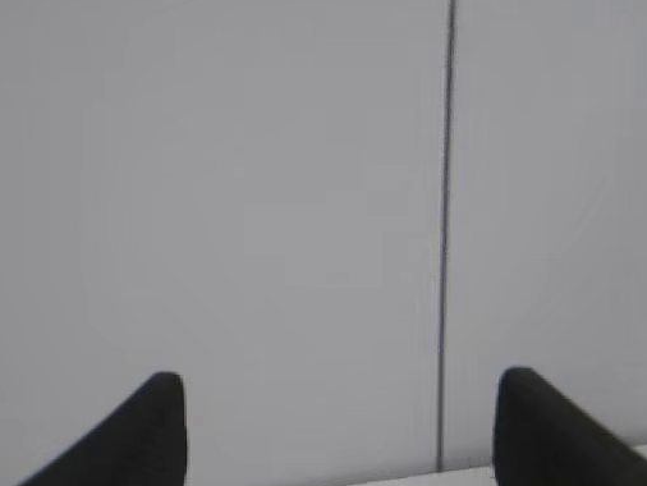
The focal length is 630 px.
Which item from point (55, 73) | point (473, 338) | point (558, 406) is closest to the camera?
point (558, 406)

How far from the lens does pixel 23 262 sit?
0.331 metres

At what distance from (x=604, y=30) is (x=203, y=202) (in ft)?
0.709

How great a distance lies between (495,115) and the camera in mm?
319

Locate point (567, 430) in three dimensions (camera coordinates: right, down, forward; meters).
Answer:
(0.035, 0.027, 0.090)

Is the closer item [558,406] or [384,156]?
[558,406]

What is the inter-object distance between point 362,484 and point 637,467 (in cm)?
33.6

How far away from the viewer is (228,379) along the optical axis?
369mm

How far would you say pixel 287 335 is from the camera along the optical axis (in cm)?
36.0

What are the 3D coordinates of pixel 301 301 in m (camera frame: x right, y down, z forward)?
(-0.013, 0.033, 0.352)

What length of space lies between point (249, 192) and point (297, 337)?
0.299ft

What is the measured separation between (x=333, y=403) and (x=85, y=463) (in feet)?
1.016

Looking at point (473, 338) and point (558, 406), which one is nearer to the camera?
point (558, 406)

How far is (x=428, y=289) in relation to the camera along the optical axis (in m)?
0.356

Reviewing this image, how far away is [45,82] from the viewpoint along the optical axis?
296mm

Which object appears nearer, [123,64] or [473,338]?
[123,64]

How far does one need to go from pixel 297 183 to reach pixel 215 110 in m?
0.055

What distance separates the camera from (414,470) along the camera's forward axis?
406 mm

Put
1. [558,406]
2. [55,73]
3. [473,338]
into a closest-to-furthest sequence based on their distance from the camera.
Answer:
[558,406]
[55,73]
[473,338]

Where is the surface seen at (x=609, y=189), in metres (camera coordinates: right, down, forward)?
(0.155, -0.029, 0.343)

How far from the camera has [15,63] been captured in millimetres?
291

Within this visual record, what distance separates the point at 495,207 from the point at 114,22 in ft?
0.695

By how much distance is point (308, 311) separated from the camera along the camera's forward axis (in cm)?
35.5
